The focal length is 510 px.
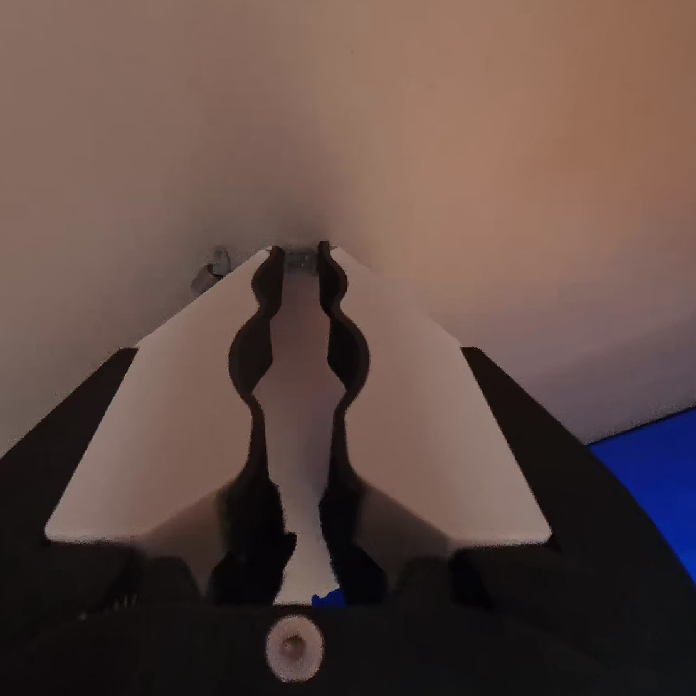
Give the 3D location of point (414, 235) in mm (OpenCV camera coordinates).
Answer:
(19, -36, 154)

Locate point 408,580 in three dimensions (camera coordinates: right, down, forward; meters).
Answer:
(0.006, 0.026, 0.062)

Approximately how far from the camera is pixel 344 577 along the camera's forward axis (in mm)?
238

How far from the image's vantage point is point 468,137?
13.8 cm

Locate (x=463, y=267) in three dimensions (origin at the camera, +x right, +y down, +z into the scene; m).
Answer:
(0.036, -0.027, 0.163)

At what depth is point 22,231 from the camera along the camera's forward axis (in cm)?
13.5

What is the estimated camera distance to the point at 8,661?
4.9cm

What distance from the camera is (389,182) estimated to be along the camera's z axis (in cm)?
14.3

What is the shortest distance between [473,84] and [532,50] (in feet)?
0.05

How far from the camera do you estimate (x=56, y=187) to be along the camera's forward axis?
0.424 ft

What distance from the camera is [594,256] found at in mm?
167

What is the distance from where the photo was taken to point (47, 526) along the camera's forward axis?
6.3 centimetres

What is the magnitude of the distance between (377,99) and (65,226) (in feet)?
0.31

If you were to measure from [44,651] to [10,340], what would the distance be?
0.14 metres

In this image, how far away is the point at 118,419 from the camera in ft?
0.26
